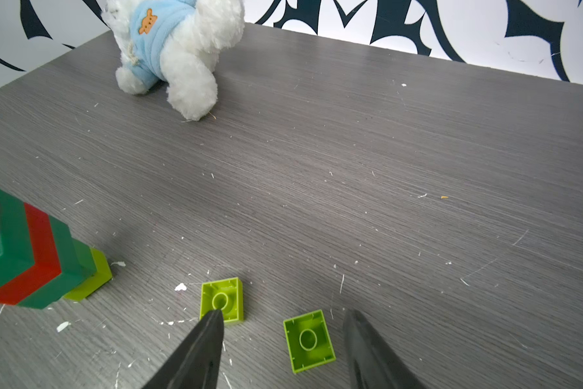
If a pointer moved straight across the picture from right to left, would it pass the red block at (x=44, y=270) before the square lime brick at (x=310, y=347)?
no
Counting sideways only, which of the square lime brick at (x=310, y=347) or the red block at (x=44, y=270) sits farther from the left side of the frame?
the square lime brick
